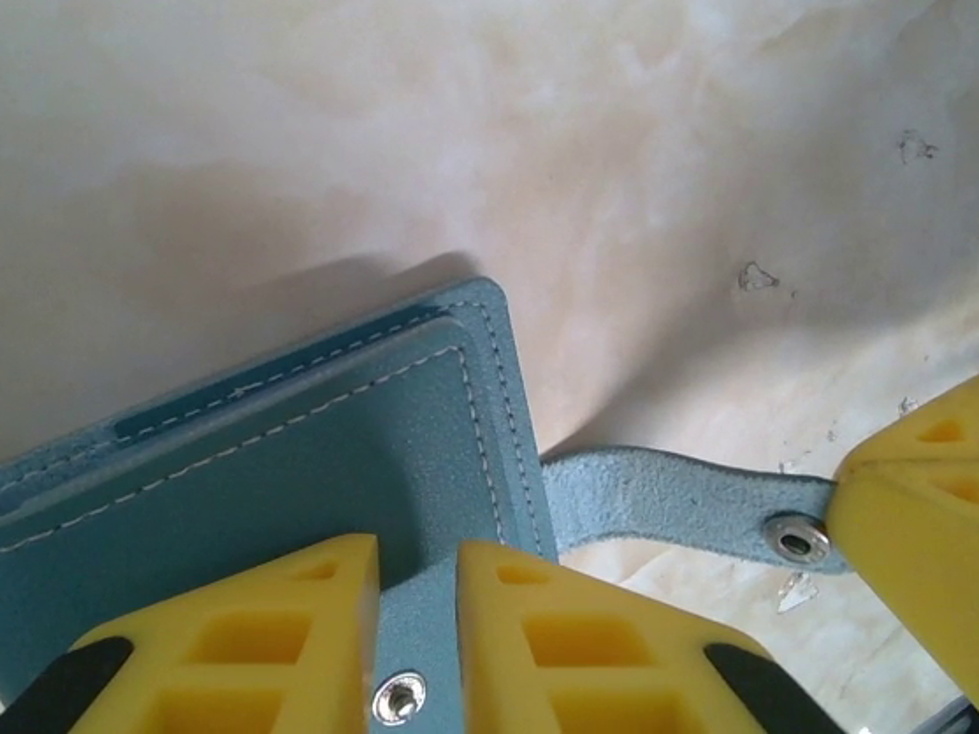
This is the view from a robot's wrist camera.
Input: How far is the small metal snap @ (399, 696) from the end of the gripper fingers?
(A) 11 mm
(B) 23 mm
(C) 2 mm
(D) 5 mm
Output: (B)
